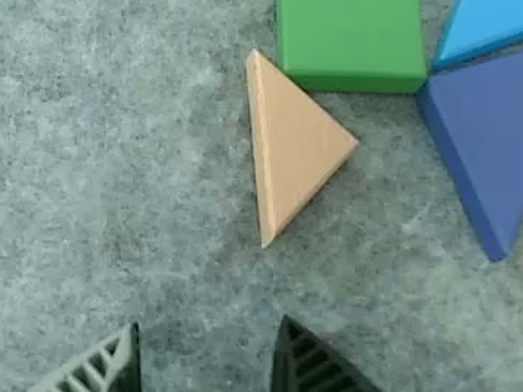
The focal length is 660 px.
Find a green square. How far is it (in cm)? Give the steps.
Pixel: (349, 27)
Edge pixels: (278, 22), (420, 22)
Apparent size = 420 - 278 = 142 px
Physical size ≈ 3.5 cm
Depth = focal length · physical size / apparent size = 660 · 3.5 / 142 = 16.3 cm
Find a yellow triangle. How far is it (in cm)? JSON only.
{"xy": [300, 144], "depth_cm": 15.3}
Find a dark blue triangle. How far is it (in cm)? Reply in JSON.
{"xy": [488, 111], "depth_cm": 16.2}
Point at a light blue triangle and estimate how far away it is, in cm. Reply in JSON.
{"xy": [504, 5], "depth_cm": 16.8}
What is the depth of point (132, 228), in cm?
15.4
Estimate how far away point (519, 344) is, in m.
0.16
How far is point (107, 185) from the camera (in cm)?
15.6
